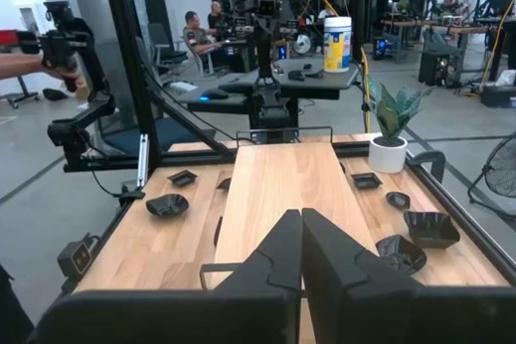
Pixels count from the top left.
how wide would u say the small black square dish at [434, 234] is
0.083 m.
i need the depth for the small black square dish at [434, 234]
0.584 m.
